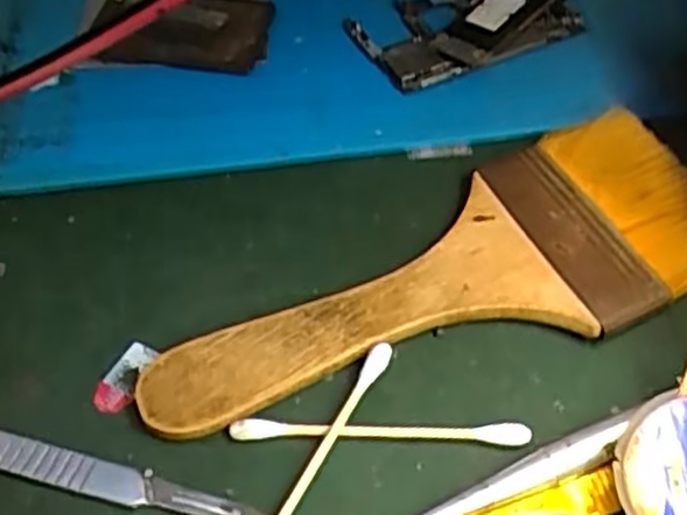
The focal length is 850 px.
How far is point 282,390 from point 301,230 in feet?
0.17

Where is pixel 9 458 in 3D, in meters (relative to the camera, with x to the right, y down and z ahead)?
(-0.079, 0.048, 0.201)

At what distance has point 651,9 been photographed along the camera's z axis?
29.9 cm

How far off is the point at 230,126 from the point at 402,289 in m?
0.09

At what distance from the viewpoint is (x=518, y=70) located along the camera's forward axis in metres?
0.28

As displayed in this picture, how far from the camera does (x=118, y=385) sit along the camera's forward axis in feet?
0.71

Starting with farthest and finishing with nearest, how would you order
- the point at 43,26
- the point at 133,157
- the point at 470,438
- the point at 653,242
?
the point at 43,26
the point at 133,157
the point at 653,242
the point at 470,438

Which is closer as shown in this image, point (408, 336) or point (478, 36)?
point (408, 336)

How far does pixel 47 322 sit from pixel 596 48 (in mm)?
196

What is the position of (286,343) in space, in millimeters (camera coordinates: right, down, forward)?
(-14, 22, 214)

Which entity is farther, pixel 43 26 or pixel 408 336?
pixel 43 26

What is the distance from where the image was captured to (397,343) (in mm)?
218

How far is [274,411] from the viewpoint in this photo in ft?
0.67

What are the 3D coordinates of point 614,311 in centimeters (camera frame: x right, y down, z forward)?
(6.9, 1.4, 21.5)

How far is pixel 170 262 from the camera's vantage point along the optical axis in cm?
23.7

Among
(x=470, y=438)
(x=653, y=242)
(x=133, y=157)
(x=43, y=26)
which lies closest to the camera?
(x=470, y=438)

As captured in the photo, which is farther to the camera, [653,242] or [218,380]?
[653,242]

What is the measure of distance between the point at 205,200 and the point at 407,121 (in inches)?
2.60

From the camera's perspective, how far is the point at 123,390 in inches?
8.42

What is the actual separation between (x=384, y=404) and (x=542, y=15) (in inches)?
5.94

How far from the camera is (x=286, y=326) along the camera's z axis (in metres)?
0.22

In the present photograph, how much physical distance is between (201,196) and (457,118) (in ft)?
0.27

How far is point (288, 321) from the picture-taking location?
0.22 meters
